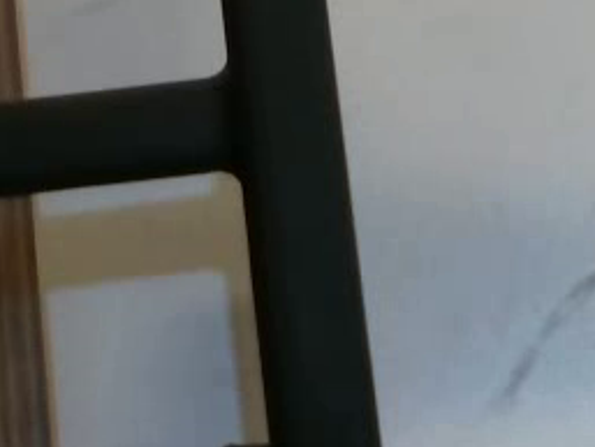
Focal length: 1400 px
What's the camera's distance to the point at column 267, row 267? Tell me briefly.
6.9 inches from the camera.
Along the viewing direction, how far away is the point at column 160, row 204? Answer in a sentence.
It's about 10.4 inches away.
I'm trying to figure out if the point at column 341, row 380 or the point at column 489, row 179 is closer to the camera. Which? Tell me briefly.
Should be the point at column 341, row 380.
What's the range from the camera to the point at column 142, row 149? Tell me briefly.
Close to 7.4 inches.
